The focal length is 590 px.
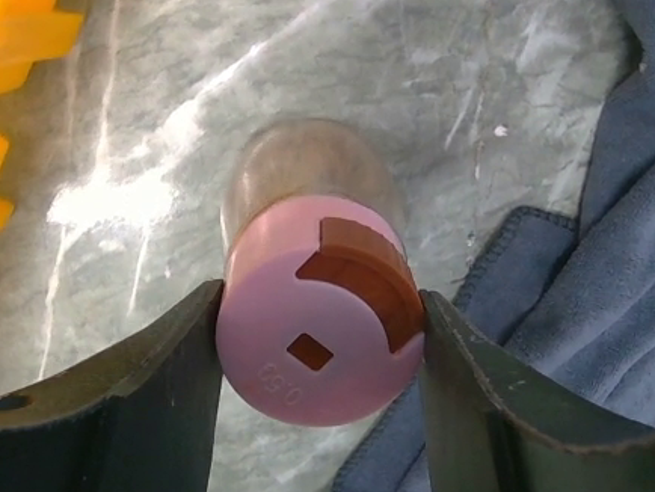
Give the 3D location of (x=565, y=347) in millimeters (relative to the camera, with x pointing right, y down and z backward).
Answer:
(100, 43, -244)

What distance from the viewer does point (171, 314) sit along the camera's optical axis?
121 mm

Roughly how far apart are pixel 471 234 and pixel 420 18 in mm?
89

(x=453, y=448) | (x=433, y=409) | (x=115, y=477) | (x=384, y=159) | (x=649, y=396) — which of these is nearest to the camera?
(x=115, y=477)

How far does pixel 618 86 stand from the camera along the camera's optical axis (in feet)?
0.741

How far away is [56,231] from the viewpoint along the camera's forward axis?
0.225 meters

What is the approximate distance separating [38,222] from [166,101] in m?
0.067

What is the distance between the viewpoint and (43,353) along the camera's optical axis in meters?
0.244

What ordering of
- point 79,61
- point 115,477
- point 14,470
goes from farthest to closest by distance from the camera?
point 79,61 → point 115,477 → point 14,470

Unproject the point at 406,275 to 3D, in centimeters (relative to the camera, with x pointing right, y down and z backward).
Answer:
(1.8, 0.7, -13.3)

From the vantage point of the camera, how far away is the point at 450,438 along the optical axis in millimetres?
107

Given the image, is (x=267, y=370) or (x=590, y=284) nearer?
(x=267, y=370)

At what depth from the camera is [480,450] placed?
0.082 m

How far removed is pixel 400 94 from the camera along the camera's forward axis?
220mm

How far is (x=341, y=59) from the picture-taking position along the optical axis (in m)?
0.212

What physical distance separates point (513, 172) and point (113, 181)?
15.6cm

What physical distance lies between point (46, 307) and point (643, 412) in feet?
0.901

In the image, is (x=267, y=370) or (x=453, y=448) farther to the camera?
(x=267, y=370)

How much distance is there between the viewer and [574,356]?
250mm

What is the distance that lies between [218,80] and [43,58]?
0.186 feet

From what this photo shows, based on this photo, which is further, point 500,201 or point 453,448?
point 500,201

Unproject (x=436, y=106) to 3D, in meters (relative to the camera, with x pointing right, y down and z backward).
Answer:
(0.042, -0.053, -0.223)

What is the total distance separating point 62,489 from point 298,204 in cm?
8.9
